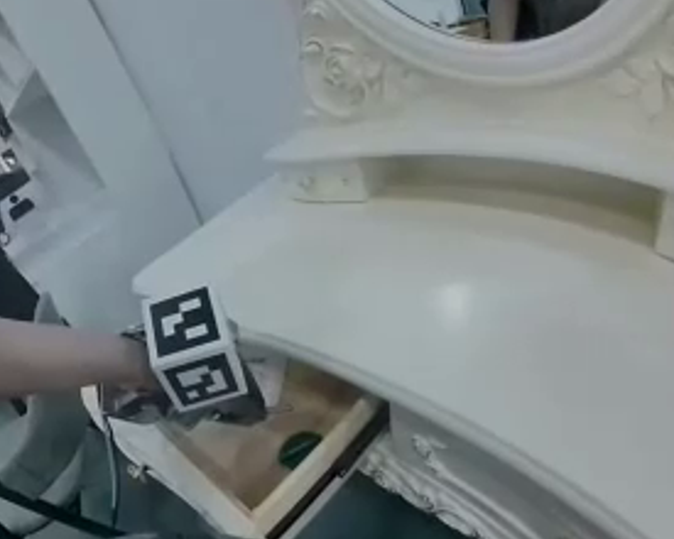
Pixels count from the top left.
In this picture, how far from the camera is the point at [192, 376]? Approx. 0.260m.
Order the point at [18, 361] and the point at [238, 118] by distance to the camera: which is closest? The point at [18, 361].
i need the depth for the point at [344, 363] Approx. 0.347m.
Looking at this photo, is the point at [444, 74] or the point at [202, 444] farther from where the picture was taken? The point at [444, 74].
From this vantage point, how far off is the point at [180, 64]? Approx. 0.873m.
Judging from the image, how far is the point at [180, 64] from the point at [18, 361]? Approx. 0.911m.
